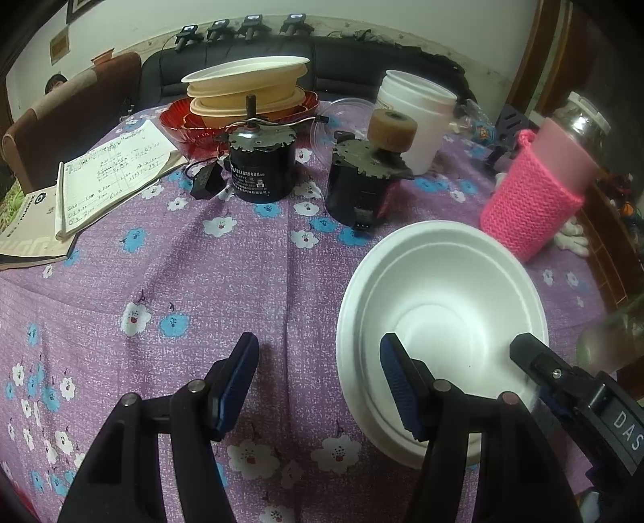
Pick the nearer of the surface at (395, 255) and the surface at (462, 314).
the surface at (395, 255)
how far apart the surface at (165, 308) and the surface at (364, 404)
No need to be exact.
roughly 125 mm
Say the depth of the surface at (486, 169). No need to be exact.
roughly 293 mm
What's the range from the camera to the surface at (226, 442)? No need to be exact.
roughly 97 mm
Could you work out the distance between the surface at (469, 284) and the surface at (462, 314)? No need to be exact.
roughly 21 mm
How much is the distance from the surface at (486, 169) to the surface at (395, 255)? No need to be exact.
roughly 318 mm
Which is closer to the camera if you compare the surface at (364, 404) and the surface at (469, 284)?
the surface at (364, 404)
